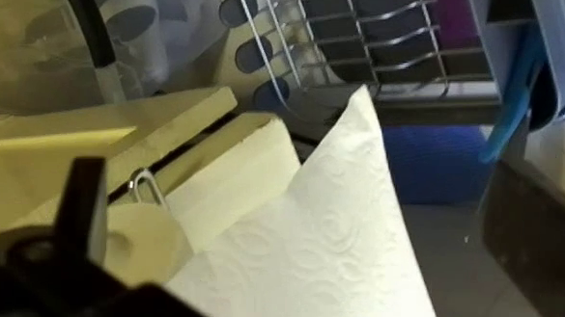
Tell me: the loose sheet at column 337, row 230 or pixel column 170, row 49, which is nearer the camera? The loose sheet at column 337, row 230.
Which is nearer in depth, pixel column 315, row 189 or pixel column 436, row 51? It looks like pixel column 315, row 189 is nearer.
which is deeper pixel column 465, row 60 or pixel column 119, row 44 Pixel column 119, row 44 is deeper.
